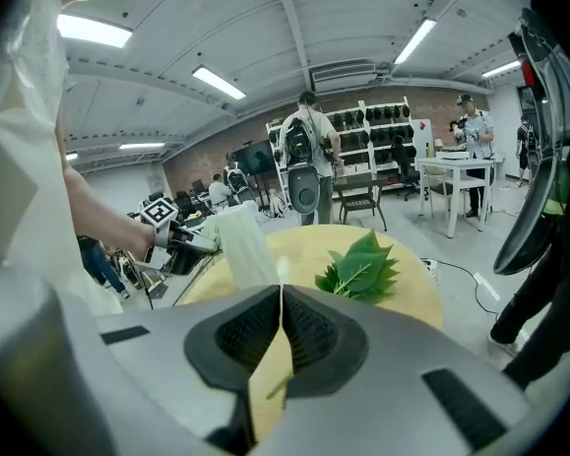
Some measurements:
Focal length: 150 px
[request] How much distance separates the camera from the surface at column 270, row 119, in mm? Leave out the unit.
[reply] 3125
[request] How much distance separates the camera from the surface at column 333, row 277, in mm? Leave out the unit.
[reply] 272
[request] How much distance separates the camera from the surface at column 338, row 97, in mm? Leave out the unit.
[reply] 2553
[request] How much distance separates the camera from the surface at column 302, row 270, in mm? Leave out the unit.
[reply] 373
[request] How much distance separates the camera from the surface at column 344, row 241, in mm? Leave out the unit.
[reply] 443
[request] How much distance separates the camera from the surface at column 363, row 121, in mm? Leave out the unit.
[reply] 2253
